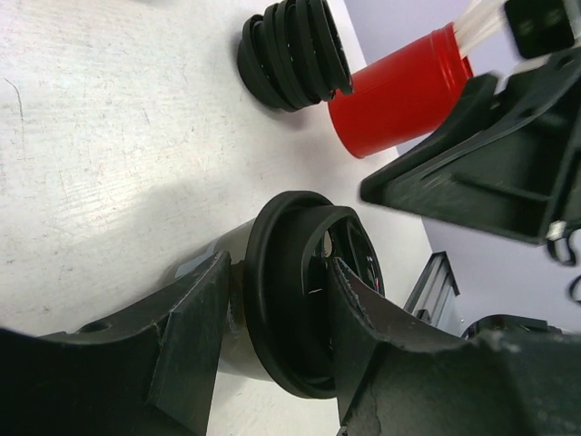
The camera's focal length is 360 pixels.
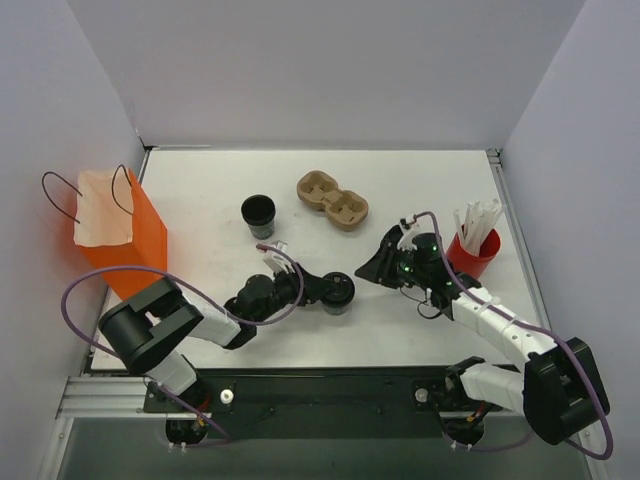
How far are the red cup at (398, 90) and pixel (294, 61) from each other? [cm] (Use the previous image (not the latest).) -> 16.6 cm.
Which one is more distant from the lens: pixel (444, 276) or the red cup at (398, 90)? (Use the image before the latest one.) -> Pixel (444, 276).
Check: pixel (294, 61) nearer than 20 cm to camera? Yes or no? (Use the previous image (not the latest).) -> No.
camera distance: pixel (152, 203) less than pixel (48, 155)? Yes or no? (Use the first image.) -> No.
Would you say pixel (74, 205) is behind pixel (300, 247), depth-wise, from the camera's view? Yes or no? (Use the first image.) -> Yes.
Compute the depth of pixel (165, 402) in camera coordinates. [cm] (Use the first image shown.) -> 7.6 cm.
